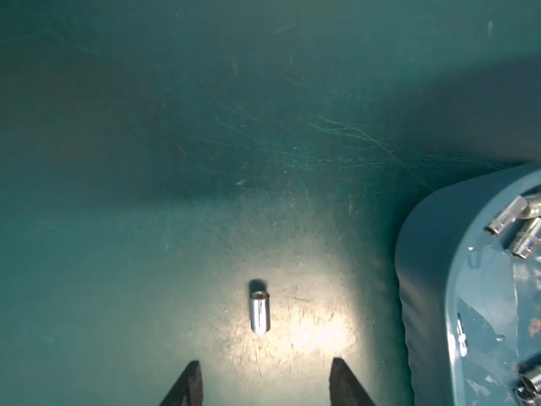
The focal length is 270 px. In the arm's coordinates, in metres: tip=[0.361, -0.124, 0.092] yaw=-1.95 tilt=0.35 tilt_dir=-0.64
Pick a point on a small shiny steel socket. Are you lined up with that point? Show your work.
Small shiny steel socket: at (258, 299)
Spot straight below the gripper: (256, 265)
Gap right in the picture ≈ 0.001 m
Gap up in the picture ≈ -0.018 m
Picture right, in the arm's axes = (cos(yaw), sin(yaw)) = (cos(-1.95), sin(-1.95)) = (-0.370, -0.929)
Picture up, in the arm's axes = (-sin(yaw), cos(yaw)) = (0.929, -0.370)
Move = gap right × picture right + gap up × picture up = 0.001 × (-0.370, -0.929) + (-0.018) × (0.929, -0.370) = (-0.017, 0.006) m
Target = tip + move = (0.361, -0.124) + (-0.017, 0.006) = (0.344, -0.118) m
Distance to move = √((-0.017)² + 0.006²) = 0.018 m
Lined up (within 0.02 m)? 0.018 < 0.02, so yes
